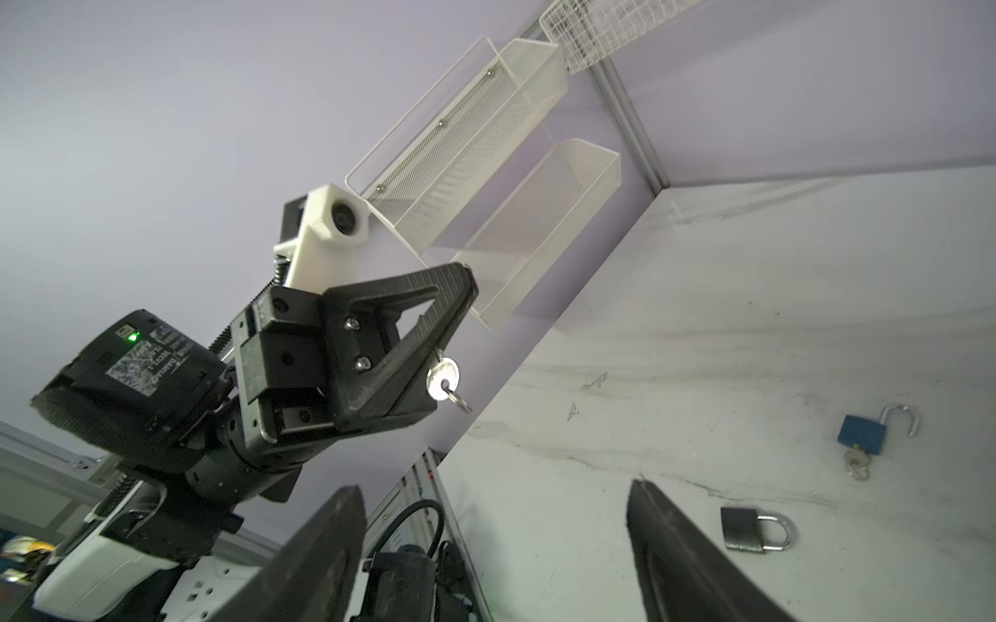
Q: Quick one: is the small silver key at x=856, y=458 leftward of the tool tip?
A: no
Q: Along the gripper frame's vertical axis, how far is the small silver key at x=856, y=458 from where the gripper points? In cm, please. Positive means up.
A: -15.7
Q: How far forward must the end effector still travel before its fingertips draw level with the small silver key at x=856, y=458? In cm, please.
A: 14.2
